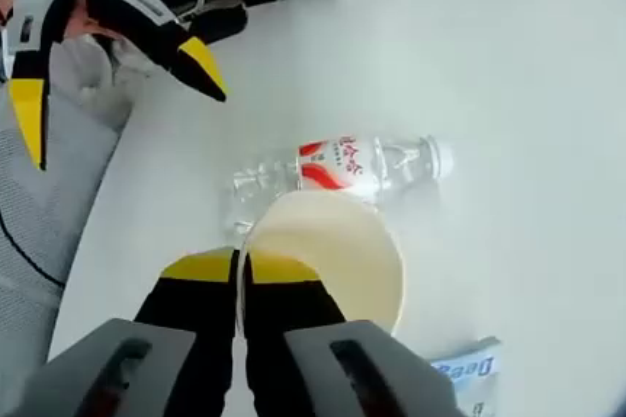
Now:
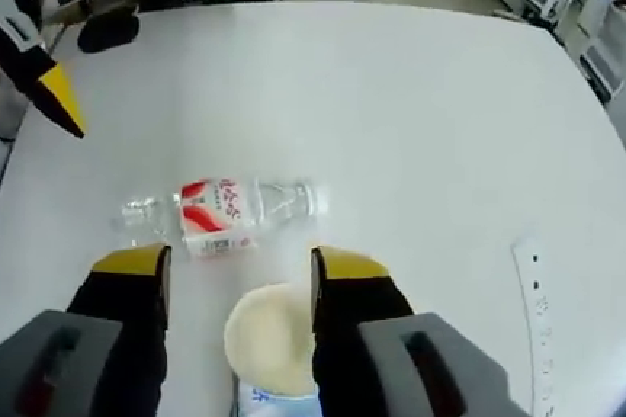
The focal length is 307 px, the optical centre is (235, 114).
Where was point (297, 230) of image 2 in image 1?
[420, 192]
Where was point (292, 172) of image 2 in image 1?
[412, 134]
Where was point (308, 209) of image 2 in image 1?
[432, 168]
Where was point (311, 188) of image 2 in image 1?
[434, 144]
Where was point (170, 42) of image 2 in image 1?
[280, 27]
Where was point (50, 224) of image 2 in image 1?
[157, 197]
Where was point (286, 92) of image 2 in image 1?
[398, 61]
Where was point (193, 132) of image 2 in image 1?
[309, 104]
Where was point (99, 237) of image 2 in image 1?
[209, 207]
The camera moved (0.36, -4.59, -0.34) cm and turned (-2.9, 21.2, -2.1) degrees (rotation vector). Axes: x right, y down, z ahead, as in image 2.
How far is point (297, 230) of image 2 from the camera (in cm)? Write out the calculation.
In image 1: (420, 192)
Lens distortion: too large to triangulate
Depth by eye ≈ 25.2 cm
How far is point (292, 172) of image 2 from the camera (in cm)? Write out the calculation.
In image 1: (412, 134)
Lens distortion: too large to triangulate
Depth by eye ≈ 29.0 cm
